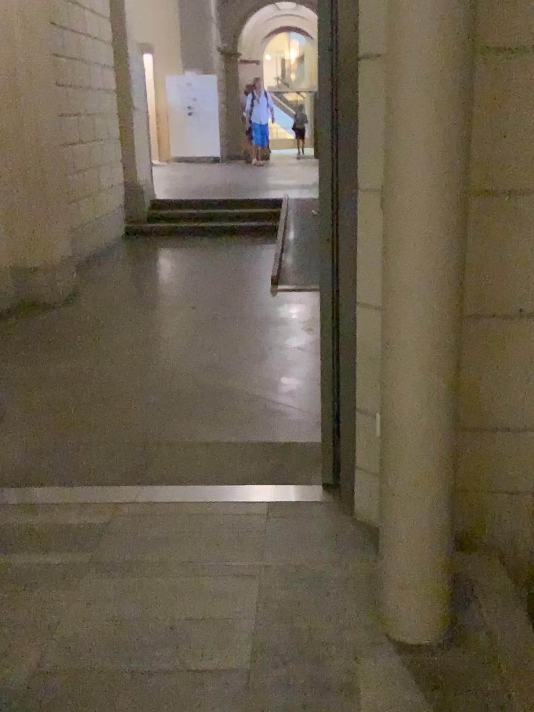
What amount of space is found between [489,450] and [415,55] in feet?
4.76

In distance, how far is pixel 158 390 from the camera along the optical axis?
4.76 m

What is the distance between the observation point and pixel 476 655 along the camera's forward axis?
7.72 feet

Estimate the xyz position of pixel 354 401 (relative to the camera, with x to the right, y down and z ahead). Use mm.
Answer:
(322, 171, 3179)

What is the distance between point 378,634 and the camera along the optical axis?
2.52 metres

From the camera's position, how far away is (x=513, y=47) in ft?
8.50

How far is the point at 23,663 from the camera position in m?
2.45

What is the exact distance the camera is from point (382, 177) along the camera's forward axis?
2.72 meters

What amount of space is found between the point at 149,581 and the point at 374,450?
2.90 feet

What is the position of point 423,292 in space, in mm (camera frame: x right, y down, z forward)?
(400, -163, 2201)

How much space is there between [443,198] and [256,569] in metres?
1.45

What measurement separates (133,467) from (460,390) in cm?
154

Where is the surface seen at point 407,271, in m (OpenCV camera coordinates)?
(0.36, -0.22, 2.21)

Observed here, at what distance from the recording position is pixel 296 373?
494 cm

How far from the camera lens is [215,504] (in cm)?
342

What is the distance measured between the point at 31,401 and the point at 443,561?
269 cm

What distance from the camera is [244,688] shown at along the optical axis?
231 centimetres
